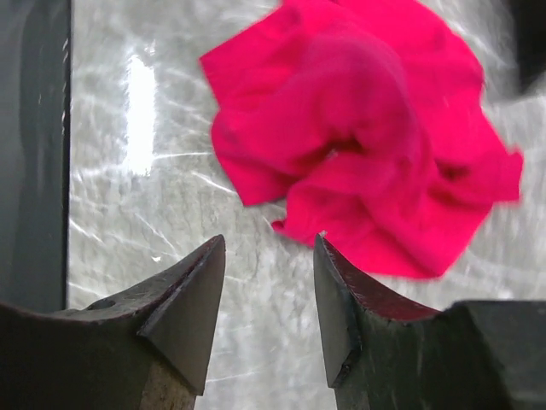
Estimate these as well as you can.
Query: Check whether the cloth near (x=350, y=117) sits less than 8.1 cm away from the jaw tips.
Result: No.
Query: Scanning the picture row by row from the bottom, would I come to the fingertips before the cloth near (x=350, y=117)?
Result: Yes.
